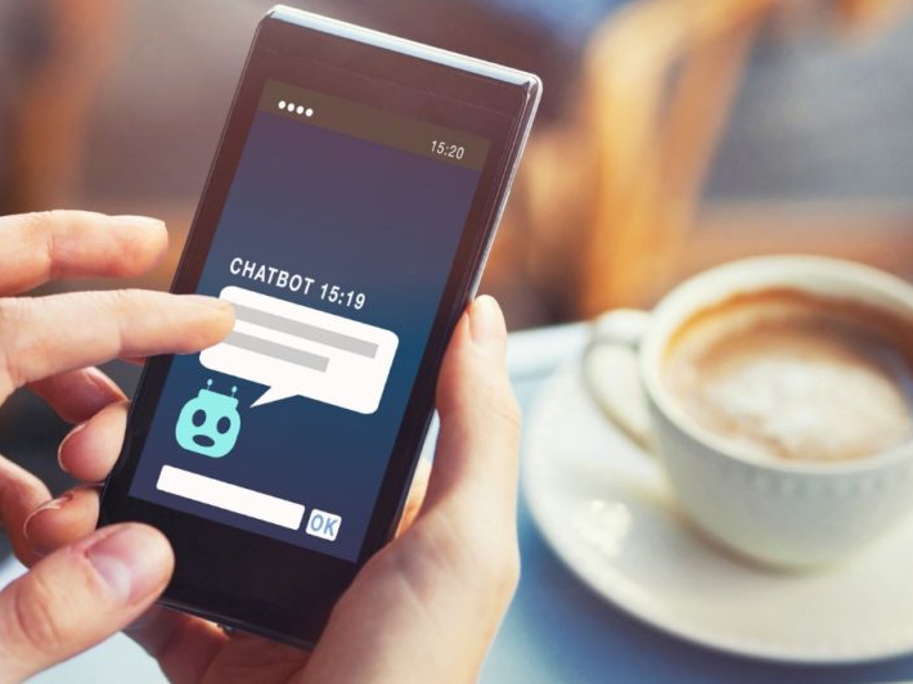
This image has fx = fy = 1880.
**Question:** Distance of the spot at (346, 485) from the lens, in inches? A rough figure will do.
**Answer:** About 19 in.

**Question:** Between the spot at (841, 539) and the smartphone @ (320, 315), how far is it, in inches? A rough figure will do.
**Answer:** About 6 in.

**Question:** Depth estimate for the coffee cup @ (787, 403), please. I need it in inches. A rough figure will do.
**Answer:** About 21 in.

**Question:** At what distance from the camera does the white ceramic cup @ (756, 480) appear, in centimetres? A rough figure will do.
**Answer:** About 48 cm.

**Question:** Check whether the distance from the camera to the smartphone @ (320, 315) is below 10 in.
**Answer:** No.

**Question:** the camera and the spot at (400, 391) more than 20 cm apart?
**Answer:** Yes.

